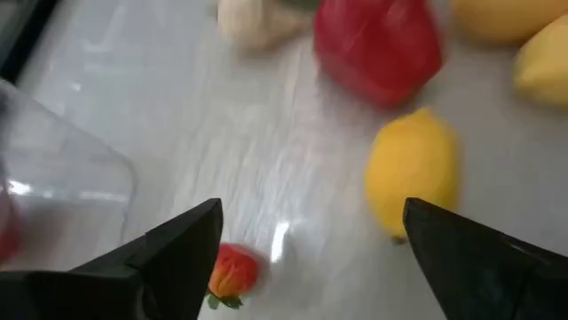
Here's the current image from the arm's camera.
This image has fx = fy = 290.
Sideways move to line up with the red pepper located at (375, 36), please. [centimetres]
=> Right: 3.6 centimetres.
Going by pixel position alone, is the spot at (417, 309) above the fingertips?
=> No.
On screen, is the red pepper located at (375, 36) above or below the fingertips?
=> Above.
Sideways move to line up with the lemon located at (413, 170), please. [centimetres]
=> Right: 4.9 centimetres.
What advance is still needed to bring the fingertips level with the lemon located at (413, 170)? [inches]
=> Approximately 1.1 inches.
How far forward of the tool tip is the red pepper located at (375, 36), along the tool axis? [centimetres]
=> Approximately 6.6 centimetres.
